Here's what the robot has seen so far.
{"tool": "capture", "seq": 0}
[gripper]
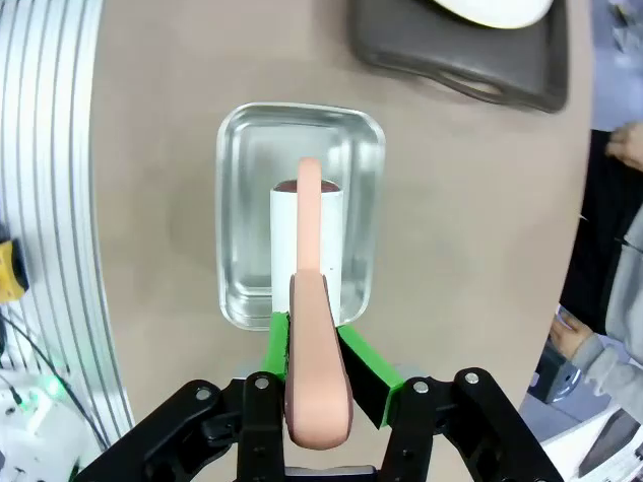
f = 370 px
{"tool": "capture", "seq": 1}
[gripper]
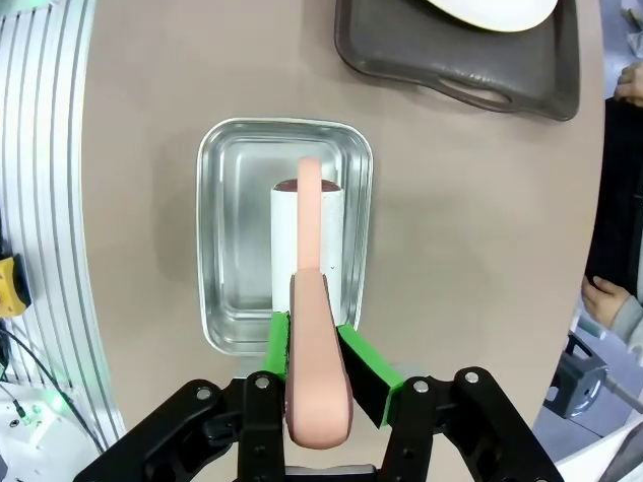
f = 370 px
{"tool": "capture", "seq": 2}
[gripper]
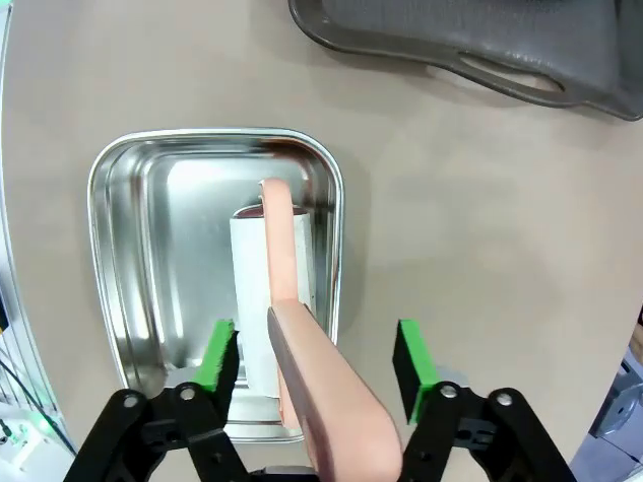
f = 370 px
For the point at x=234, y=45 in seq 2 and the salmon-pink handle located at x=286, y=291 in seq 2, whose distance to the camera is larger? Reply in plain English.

I think the point at x=234, y=45 in seq 2.

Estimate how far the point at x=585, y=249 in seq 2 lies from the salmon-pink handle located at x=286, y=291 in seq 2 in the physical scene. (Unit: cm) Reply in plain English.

approx 25.5 cm

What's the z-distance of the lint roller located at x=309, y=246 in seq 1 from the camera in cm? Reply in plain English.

Maybe 17.8 cm.

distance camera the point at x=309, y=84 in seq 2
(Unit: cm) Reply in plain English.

That's 20.9 cm.

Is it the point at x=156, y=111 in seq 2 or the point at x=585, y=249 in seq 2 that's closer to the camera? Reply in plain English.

Pretty sure it's the point at x=156, y=111 in seq 2.

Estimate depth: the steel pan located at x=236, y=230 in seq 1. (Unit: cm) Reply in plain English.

31.9 cm, roughly.

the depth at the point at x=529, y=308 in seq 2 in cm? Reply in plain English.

26.6 cm.

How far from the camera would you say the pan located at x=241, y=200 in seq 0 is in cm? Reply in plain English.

Around 31.9 cm.

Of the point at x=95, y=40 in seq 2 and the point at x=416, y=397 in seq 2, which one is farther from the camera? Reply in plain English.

I'd go with the point at x=95, y=40 in seq 2.

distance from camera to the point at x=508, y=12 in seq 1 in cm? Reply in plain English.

29.3 cm from the camera.

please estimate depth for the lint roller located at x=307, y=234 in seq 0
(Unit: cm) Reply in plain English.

17.8 cm from the camera.

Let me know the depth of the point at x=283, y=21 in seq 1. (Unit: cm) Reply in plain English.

It's roughly 28.3 cm from the lens.

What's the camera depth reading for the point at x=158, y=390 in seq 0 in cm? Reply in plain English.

35.5 cm, roughly.

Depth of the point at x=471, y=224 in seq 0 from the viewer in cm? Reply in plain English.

I'd estimate 39.3 cm.

